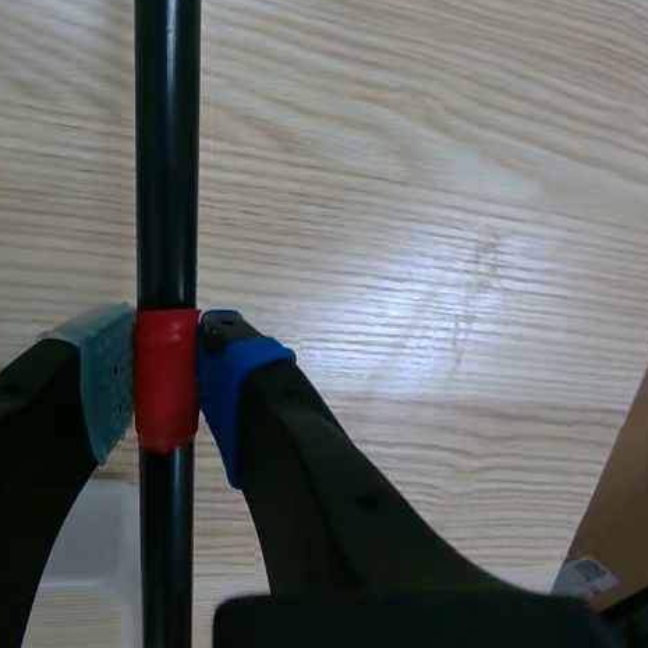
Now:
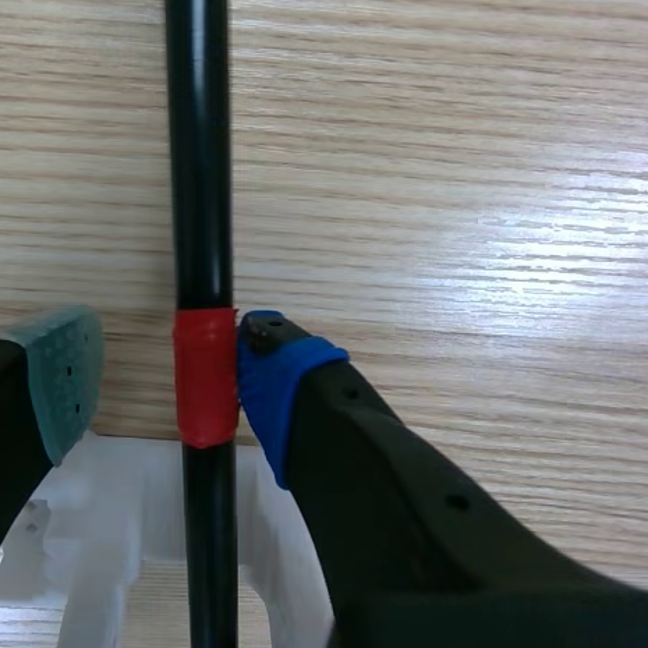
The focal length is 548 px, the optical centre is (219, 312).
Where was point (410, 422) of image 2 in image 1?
hidden
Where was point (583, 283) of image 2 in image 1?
[362, 351]
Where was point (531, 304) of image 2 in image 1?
[328, 366]
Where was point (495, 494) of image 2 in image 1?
hidden
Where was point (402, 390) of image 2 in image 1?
hidden
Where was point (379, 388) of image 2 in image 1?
hidden
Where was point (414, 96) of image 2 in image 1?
[241, 218]
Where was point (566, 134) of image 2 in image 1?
[344, 249]
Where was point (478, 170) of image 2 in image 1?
[287, 270]
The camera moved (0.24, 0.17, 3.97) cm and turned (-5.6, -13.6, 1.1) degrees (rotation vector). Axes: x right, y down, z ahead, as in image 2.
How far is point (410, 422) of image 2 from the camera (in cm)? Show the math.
Same point in image 1: hidden, so can't triangulate
Estimated depth ≈ 15.2 cm
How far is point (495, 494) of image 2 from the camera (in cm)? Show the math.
Same point in image 1: hidden, so can't triangulate
Estimated depth ≈ 16.3 cm
